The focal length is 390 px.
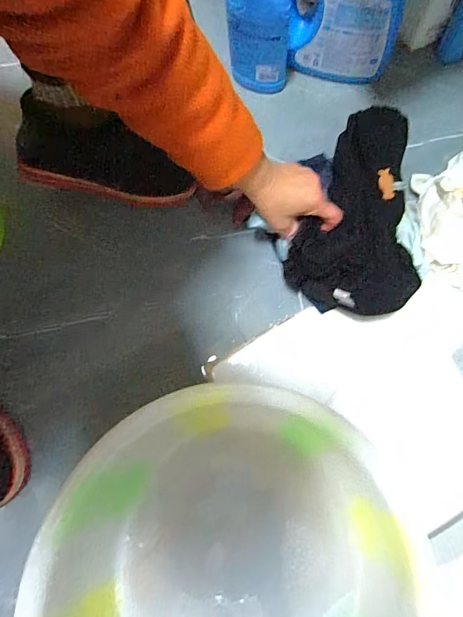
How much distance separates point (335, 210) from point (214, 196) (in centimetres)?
17.8

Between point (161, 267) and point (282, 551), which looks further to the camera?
point (161, 267)

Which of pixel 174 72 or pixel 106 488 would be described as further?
pixel 106 488

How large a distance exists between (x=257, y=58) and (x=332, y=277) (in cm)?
33.3

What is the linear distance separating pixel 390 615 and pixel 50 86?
640 millimetres

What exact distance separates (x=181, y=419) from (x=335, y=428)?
158mm

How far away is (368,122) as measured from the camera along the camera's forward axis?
518 mm

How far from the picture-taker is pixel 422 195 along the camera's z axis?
1.708 feet

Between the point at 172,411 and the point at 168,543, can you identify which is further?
the point at 168,543

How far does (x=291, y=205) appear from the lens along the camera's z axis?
430 millimetres

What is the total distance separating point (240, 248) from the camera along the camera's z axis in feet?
1.80

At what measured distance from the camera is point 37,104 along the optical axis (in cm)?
46.6

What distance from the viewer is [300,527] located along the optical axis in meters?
0.48

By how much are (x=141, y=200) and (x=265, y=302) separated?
0.22 meters

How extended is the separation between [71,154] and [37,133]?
0.04m

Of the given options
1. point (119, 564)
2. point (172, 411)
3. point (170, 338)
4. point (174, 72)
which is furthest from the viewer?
point (170, 338)

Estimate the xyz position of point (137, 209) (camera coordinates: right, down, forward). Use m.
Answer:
(-0.130, -0.143, 0.545)

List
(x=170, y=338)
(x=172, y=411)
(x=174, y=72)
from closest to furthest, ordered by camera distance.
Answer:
1. (x=174, y=72)
2. (x=172, y=411)
3. (x=170, y=338)

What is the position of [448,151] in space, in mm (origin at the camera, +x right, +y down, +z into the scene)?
(334, -242, 542)

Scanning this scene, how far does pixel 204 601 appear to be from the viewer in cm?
47.5

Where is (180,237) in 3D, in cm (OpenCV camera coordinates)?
(-7.1, -10.5, 55.5)

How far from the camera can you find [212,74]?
28.8 centimetres

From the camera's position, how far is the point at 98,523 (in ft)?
1.46
